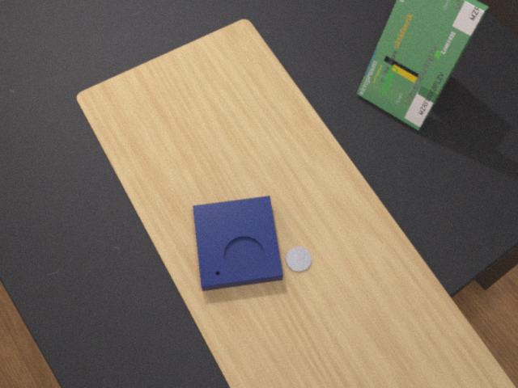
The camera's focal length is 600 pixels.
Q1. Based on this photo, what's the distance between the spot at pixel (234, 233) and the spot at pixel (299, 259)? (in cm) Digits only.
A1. 7

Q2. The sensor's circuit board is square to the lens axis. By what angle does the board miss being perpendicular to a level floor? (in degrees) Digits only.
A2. 65

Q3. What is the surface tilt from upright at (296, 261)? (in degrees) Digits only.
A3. 90

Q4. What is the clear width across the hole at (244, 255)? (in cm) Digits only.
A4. 4

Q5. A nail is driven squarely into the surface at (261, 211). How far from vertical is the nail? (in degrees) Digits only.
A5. 0

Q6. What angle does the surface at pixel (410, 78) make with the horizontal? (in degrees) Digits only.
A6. 68

